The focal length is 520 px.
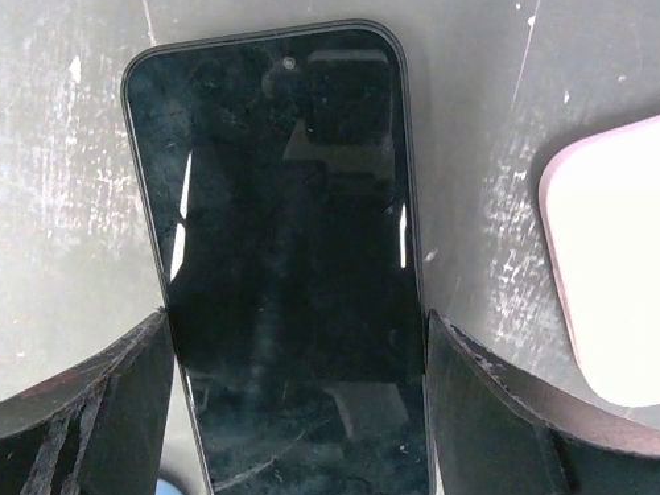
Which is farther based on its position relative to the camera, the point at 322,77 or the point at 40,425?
the point at 322,77

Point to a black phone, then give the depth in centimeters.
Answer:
(279, 197), 13.3 centimeters

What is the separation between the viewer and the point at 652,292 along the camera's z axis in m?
0.14

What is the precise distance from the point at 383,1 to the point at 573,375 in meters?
0.12

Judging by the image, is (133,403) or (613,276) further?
(613,276)

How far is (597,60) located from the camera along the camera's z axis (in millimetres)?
127

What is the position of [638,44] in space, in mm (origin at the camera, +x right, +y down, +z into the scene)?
(74, -49, 125)

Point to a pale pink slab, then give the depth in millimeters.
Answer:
[648,276], 134 millimeters

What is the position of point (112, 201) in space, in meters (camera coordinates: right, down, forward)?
(-0.065, -0.014, 0.154)

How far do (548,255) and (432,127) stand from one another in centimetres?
4.8

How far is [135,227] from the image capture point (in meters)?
0.16

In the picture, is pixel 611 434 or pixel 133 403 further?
pixel 133 403

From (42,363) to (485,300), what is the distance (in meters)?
0.15

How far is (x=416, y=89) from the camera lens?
0.13 m

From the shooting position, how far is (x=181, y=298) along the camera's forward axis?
141 mm

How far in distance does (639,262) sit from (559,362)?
3.8 cm

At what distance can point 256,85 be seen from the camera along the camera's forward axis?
4.96 inches

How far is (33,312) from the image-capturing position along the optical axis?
170mm

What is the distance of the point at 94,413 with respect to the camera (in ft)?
0.28
